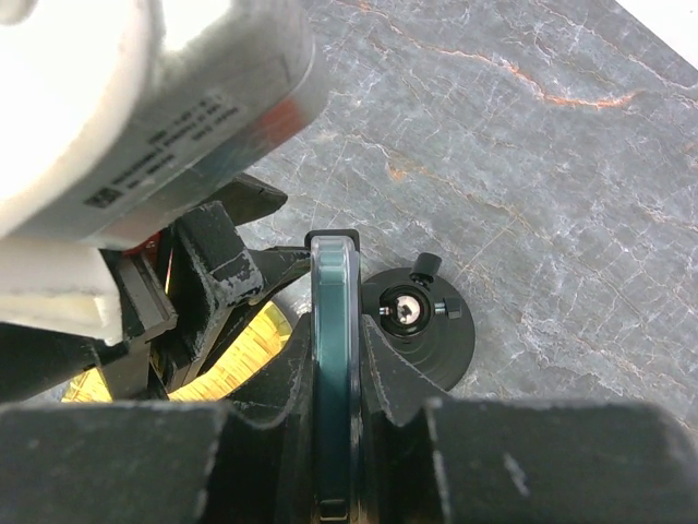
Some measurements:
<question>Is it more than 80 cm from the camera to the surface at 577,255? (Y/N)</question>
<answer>N.</answer>
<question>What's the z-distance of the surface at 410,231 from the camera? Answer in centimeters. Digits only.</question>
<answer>38.3</answer>
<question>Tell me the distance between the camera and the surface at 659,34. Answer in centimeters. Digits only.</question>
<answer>38.7</answer>
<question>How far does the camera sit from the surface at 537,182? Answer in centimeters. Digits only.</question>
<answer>37.7</answer>
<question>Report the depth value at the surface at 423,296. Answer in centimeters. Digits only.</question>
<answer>35.3</answer>
